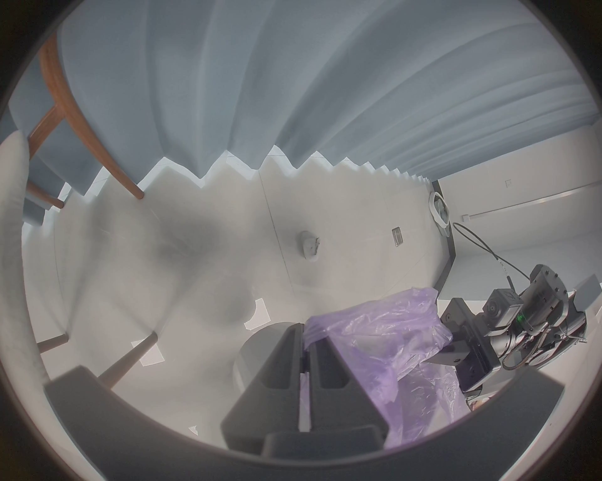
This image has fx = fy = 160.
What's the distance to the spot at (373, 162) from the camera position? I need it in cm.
82.3 cm
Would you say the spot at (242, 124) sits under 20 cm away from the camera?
no
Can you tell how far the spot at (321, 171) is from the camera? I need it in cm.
70.1 cm
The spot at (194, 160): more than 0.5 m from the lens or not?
no
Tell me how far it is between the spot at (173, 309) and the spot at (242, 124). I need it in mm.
547 mm
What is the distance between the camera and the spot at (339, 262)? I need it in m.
0.673 m
